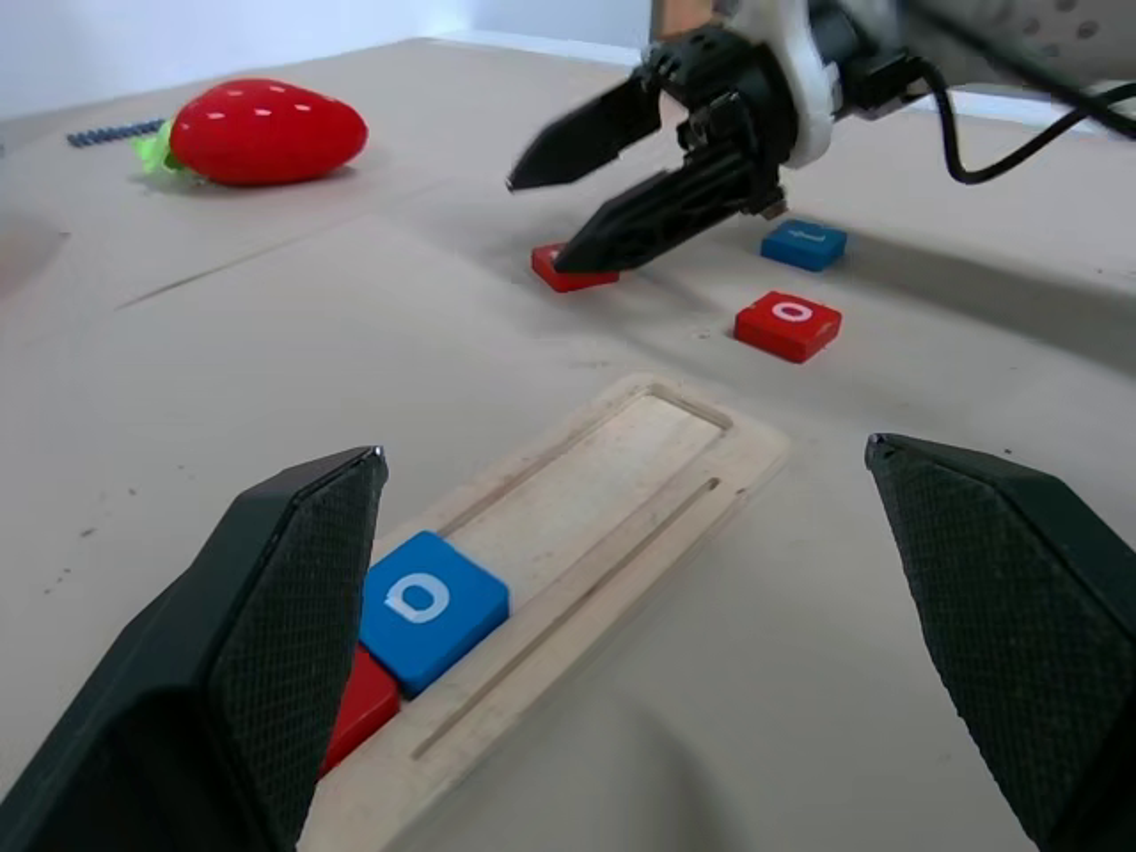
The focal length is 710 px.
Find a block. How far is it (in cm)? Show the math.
Pixel: (432, 604)
Edges: (372, 651), (472, 564)
Apparent span = sqrt((472 - 372)^2 + (651 - 564)^2) = 133 px
Actual span: about 2.9 cm
Distance from the camera = focal length * actual span / apparent span = 710 * 2.9 / 133 = 15.5 cm
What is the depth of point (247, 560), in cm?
6.6
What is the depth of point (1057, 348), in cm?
26.0
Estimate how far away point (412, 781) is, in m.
0.130
